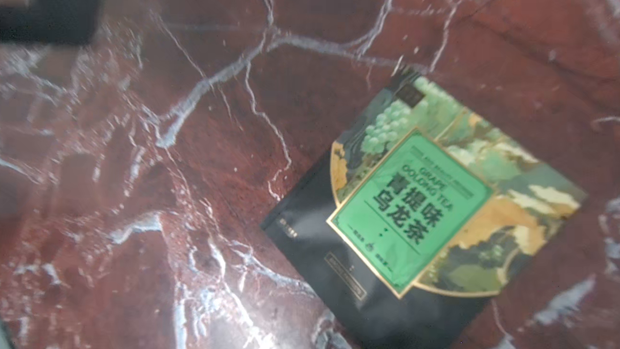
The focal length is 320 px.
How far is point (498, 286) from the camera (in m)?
0.112
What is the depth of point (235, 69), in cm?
16.9
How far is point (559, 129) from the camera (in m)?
0.118
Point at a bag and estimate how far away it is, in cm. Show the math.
Location: (426, 209)
Edges: (329, 307), (499, 130)
Size in the image = √((499 - 329)² + (307 - 130)²) = 245 px
Real size ≈ 9.1 cm
Depth = focal length · real size / size in the image = 320 · 9.1 / 245 = 11.9 cm
